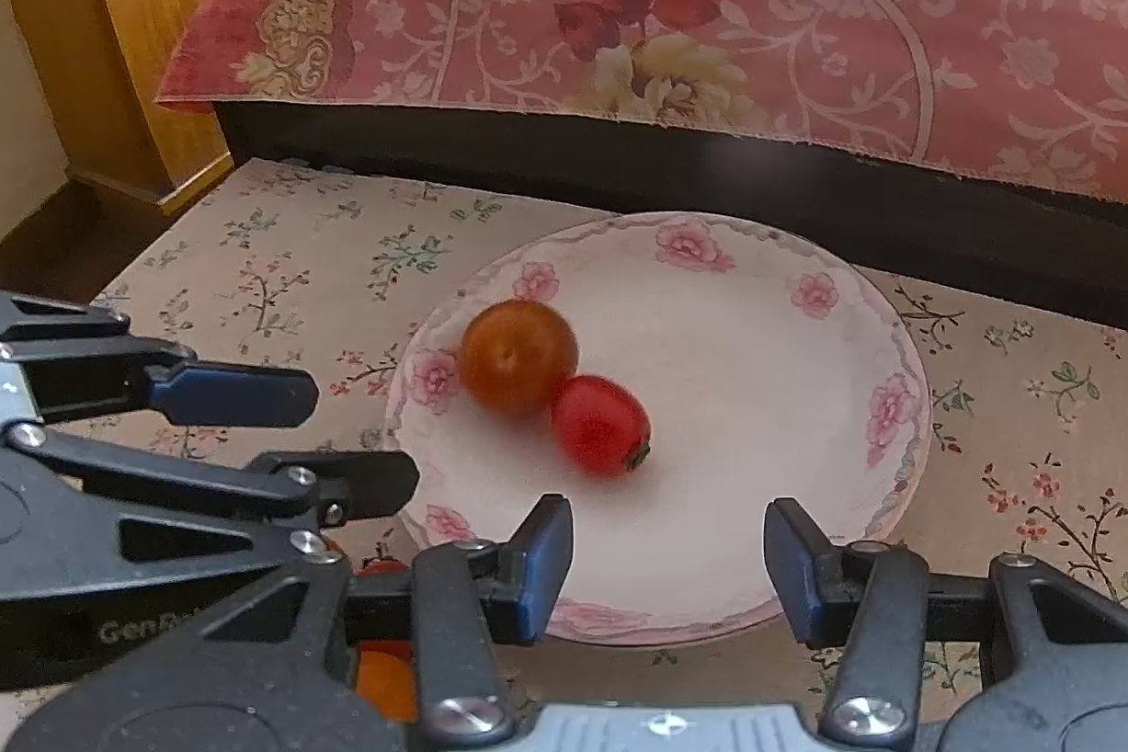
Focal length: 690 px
Of the two, the red tomato seen at x=601, y=427 and the white plate seen at x=775, y=372, which is closest to the camera? Tell me briefly.
The red tomato is nearer the lens.

Set the gripper width for the red tomato seen at x=601, y=427: how wide is it (inches)? Tell me briefly.
1.4 inches, roughly.

Measure the orange fruit seen at x=519, y=347 to the pink floral quilt seen at x=933, y=40, straight line. [inches] Tell me briefly.
That's roughly 7.7 inches.

